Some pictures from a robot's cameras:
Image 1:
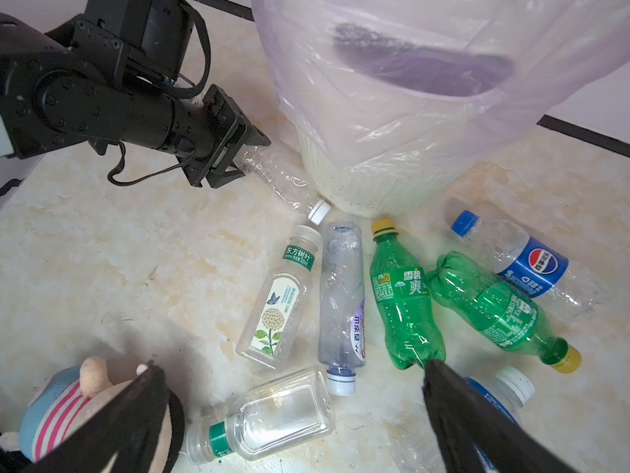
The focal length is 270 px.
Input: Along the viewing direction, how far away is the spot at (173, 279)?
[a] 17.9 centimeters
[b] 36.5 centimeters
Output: b
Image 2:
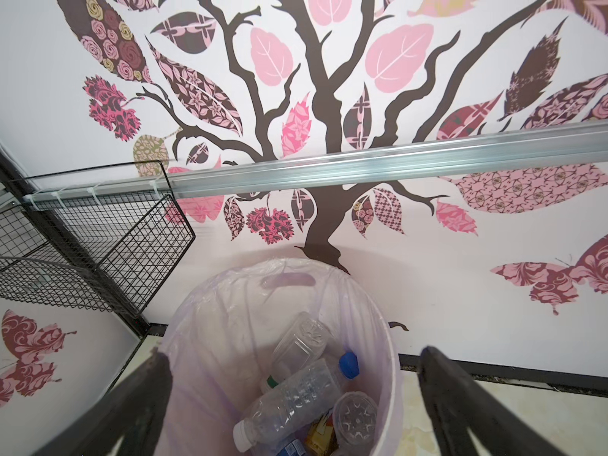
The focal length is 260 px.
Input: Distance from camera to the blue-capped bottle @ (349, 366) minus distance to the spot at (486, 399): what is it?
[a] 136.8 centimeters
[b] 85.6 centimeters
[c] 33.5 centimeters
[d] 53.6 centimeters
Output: c
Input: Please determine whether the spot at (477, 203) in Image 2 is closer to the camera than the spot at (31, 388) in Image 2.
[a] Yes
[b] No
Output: a
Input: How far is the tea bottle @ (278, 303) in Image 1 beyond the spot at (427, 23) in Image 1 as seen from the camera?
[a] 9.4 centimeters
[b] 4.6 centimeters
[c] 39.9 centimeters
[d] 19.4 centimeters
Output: d
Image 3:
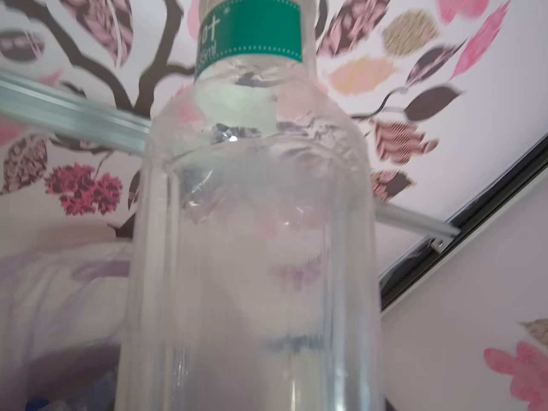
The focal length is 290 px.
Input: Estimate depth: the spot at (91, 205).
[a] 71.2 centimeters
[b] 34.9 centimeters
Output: b
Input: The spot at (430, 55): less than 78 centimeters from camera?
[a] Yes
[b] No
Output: a
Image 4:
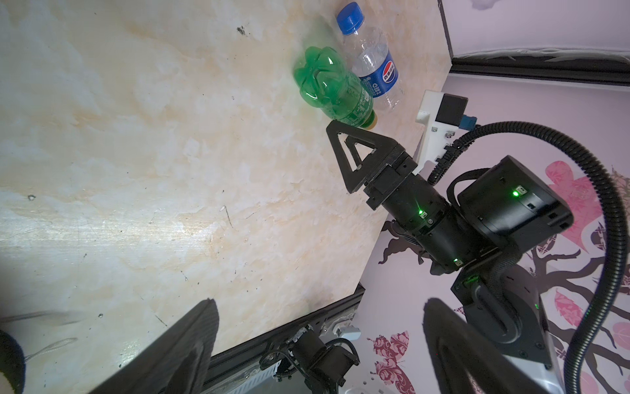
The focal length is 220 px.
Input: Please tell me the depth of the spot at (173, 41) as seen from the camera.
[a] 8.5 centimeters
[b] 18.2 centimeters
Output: b
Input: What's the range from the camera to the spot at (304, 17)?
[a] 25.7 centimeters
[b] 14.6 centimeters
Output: a
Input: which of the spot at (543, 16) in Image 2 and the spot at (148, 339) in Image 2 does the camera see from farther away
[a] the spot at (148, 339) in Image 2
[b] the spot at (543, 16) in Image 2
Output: a
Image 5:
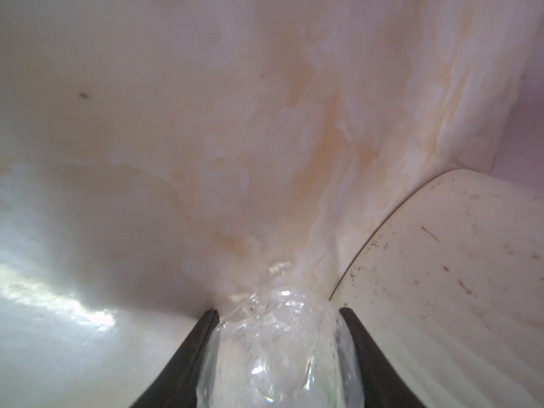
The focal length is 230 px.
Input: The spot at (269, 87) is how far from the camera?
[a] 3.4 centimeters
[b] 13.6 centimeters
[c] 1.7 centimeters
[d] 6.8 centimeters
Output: d
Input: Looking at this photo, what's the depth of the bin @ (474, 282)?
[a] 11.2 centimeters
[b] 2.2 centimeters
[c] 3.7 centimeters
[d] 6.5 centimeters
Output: a
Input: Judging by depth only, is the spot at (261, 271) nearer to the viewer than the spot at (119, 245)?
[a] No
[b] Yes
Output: a
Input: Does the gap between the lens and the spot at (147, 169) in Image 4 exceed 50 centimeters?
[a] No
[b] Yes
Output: a
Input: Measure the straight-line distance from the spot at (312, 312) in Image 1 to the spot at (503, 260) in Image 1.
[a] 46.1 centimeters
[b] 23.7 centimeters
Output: b
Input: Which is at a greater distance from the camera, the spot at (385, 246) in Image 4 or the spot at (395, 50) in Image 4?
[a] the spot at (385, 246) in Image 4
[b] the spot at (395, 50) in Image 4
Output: a
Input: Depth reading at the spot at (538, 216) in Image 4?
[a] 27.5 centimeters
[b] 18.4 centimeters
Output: b
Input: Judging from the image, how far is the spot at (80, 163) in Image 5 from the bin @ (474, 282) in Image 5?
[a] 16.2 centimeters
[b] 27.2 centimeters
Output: a
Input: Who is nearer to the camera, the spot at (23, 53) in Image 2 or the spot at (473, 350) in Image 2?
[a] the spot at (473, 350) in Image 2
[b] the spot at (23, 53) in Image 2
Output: b
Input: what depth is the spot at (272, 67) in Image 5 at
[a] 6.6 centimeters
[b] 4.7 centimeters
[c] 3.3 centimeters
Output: a
